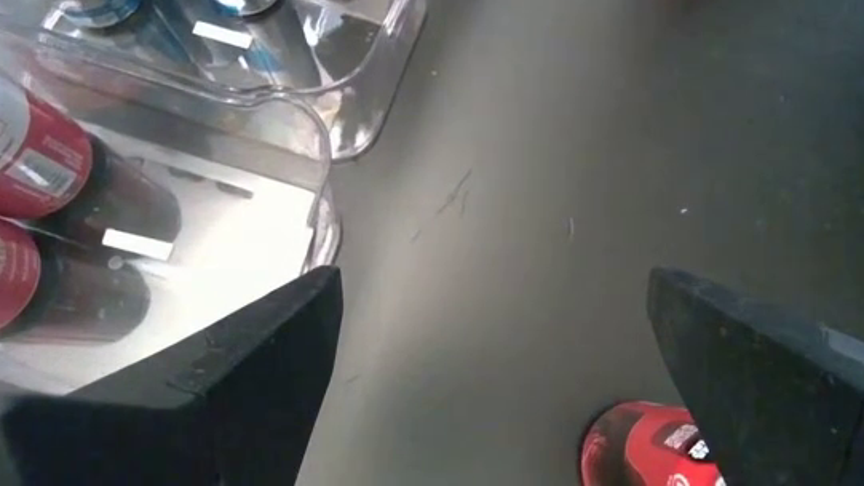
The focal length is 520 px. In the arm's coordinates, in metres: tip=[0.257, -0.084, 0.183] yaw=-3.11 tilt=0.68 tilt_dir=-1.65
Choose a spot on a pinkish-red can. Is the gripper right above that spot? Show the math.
Pinkish-red can: at (657, 446)
Spot straight below the gripper: (440, 346)
Offset right in the image ≈ 0.077 m
Offset up in the image ≈ -0.041 m
Image right, in the arm's axes = (cos(yaw), sin(yaw)) = (cos(-3.11), sin(-3.11)) = (-1.000, -0.032)
Image up, in the arm's axes = (-sin(yaw), cos(yaw)) = (0.032, -1.000)
Move = offset right × image right + offset up × image up = 0.077 × (-1.000, -0.032) + (-0.041) × (0.032, -1.000) = (-0.078, 0.039) m
Target = tip + move = (0.257, -0.084) + (-0.078, 0.039) = (0.179, -0.045) m
Distance to move = √((-0.078)² + 0.039²) = 0.087 m
Lined up (within 0.02 m)? 0.087 ≥ 0.02, so no
